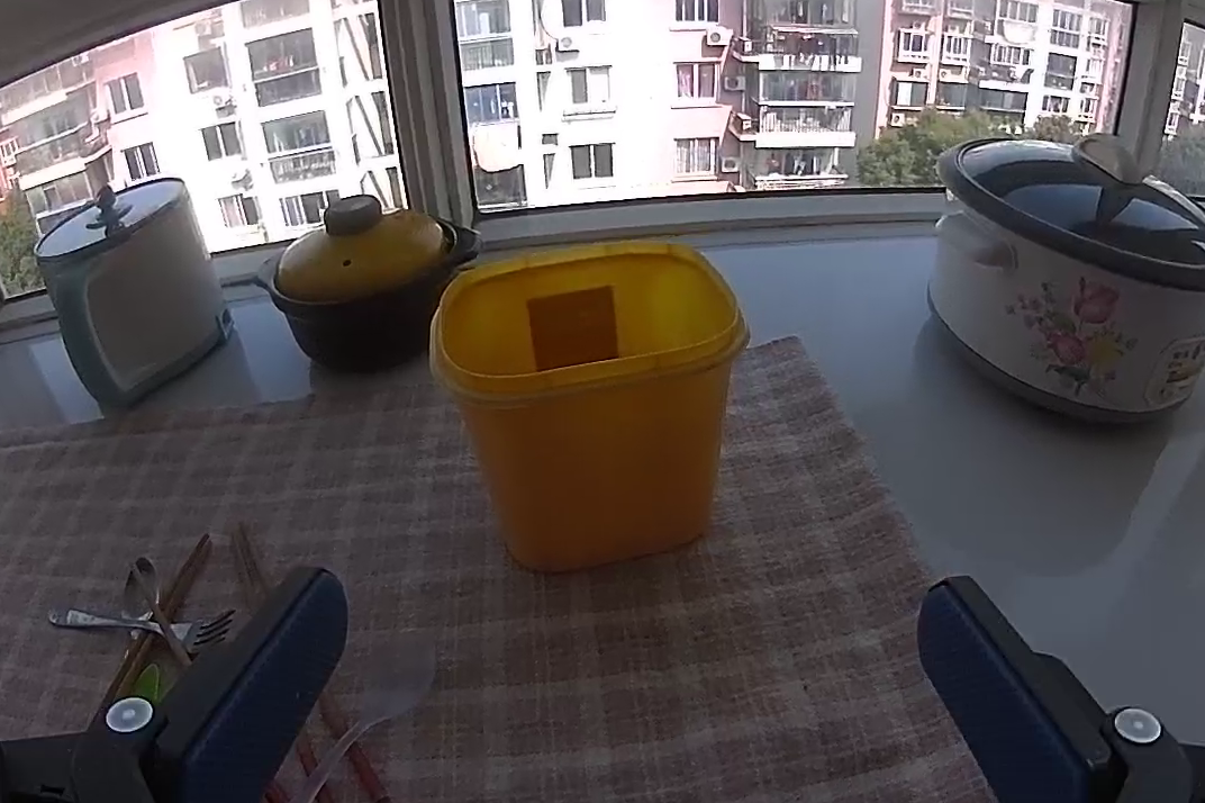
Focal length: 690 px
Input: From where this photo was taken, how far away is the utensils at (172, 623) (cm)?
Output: about 32.8 cm
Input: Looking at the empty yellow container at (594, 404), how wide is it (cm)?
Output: about 12.2 cm
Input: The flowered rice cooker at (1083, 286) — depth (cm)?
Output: about 37.9 cm
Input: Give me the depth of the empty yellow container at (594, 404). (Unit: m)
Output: about 0.293 m
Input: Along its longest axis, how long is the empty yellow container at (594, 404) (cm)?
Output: about 17.1 cm
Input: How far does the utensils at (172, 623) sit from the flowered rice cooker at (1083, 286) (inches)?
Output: about 24.0 in
